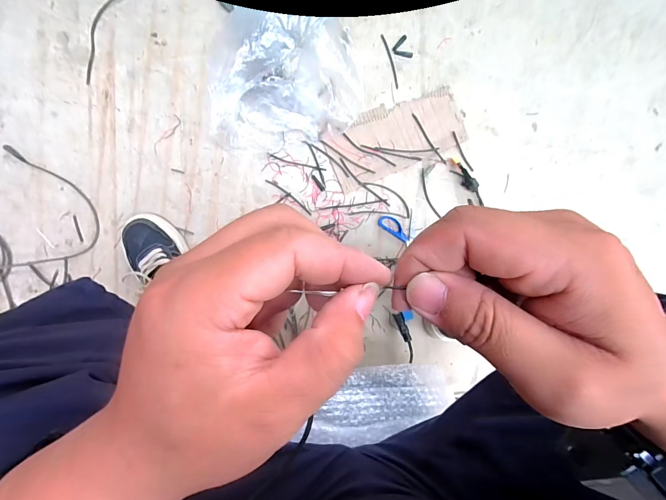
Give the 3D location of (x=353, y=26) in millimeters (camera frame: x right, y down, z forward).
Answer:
(42, -463, 688)

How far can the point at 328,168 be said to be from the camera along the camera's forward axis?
0.685 m

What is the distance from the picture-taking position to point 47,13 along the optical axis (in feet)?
2.032

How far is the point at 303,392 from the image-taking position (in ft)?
0.357

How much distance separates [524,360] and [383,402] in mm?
440

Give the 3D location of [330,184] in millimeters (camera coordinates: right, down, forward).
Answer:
(-5, -135, 687)

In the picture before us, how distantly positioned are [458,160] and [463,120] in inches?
3.58

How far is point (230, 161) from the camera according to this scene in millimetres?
664

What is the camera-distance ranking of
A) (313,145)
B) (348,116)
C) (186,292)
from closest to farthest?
(186,292) → (348,116) → (313,145)

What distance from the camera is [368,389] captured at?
1.689ft

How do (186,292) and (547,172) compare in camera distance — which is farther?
(547,172)

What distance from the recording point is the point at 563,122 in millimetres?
748

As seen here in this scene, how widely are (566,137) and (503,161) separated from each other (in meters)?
0.161

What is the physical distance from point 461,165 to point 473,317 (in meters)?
0.656

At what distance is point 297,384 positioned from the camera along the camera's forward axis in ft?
0.356

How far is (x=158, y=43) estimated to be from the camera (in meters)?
0.644

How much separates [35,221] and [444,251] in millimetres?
789

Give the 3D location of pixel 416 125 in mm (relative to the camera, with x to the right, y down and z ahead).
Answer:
(177, -264, 705)

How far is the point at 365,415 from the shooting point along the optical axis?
49.5cm

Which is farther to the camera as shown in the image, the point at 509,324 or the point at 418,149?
the point at 418,149

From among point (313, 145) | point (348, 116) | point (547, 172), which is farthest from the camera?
point (547, 172)

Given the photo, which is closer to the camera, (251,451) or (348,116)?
(251,451)

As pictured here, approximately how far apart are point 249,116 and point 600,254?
0.663 meters
